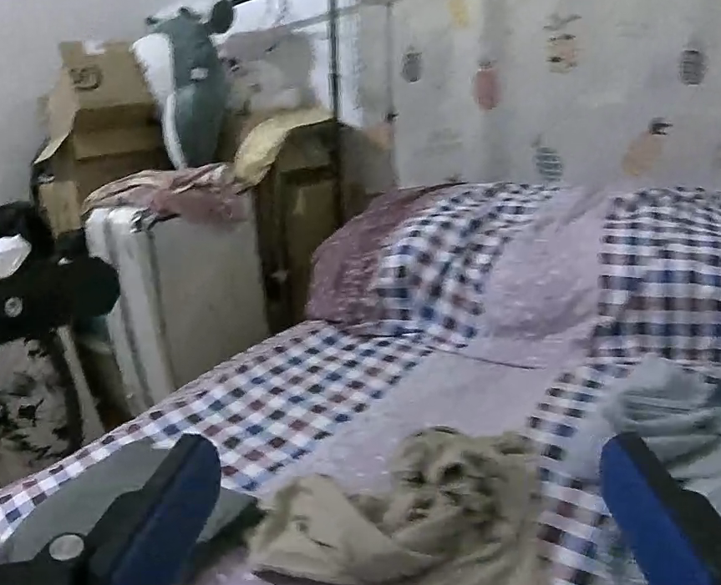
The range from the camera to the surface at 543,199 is 44.6 inches.
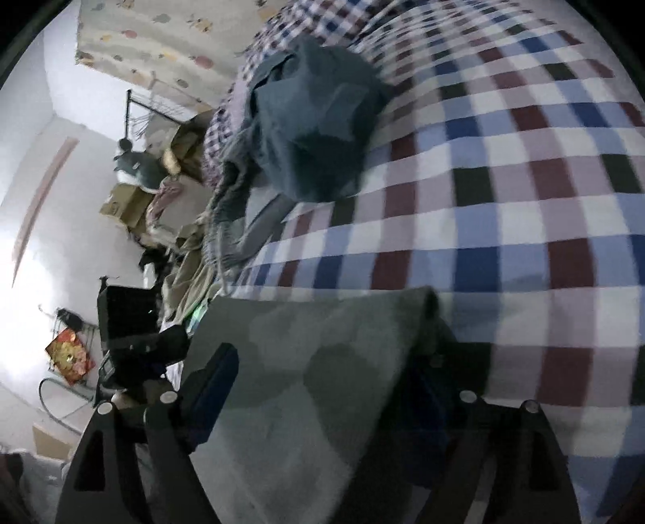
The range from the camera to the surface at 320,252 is 7.3 inches.
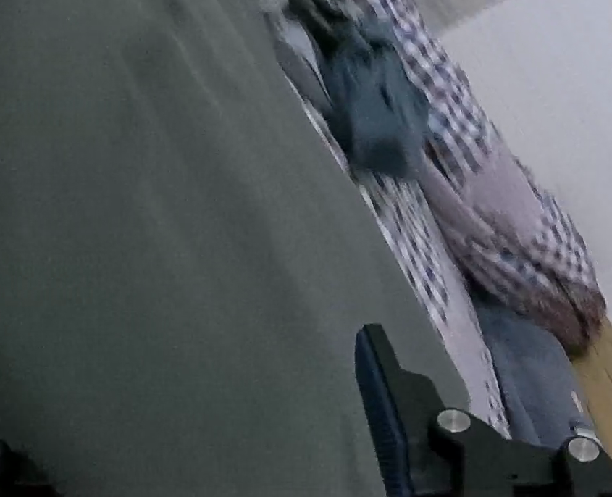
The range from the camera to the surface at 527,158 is 53.8 inches.
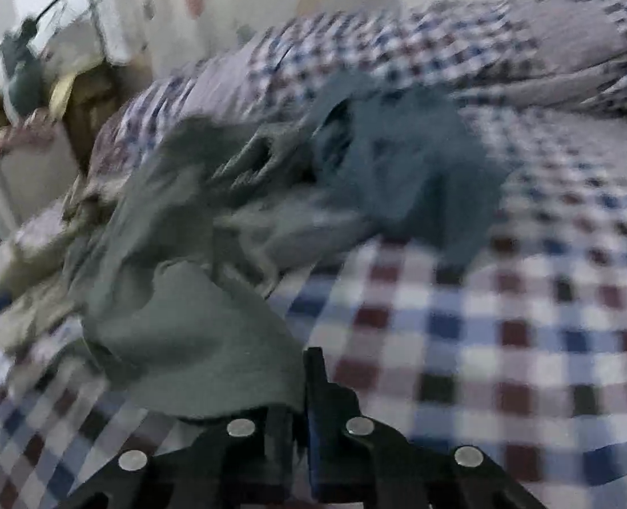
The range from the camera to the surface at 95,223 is 16.2 inches.
